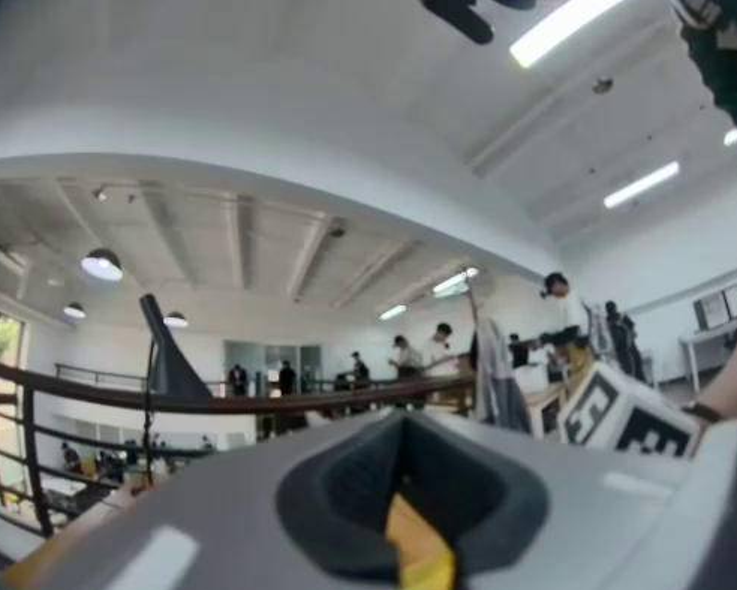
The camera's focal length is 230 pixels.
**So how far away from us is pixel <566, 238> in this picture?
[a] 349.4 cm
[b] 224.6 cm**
a

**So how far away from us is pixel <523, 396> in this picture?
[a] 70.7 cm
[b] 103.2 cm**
b

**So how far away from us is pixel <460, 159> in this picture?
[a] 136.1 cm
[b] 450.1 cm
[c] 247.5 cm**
c

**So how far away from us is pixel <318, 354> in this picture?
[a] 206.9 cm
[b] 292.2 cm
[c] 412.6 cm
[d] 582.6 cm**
d

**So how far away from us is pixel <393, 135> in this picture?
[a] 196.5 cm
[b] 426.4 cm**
a

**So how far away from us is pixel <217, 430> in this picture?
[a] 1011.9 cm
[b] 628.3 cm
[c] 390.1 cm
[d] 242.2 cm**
c

